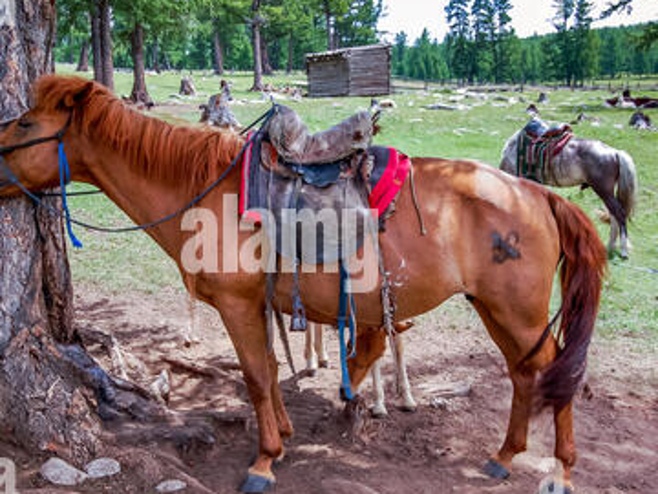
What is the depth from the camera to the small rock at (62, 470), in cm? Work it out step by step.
Edge pixels: (44, 462), (80, 484)
Real size across the line of sight ~ 26.0 cm
Size in pixels = sqrt((80 - 44)**2 + (484 - 462)**2) = 42 px
Focal length ~ 610 px
Depth = focal length * real size / size in pixels = 610 * 26.0 / 42 = 377.6 cm
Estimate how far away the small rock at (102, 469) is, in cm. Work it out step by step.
Edge pixels: (84, 471), (120, 464)
Real size across the line of sight ~ 23.0 cm
Size in pixels = sqrt((120 - 84)**2 + (471 - 464)**2) = 37 px
Depth = focal length * real size / size in pixels = 610 * 23.0 / 37 = 379.2 cm
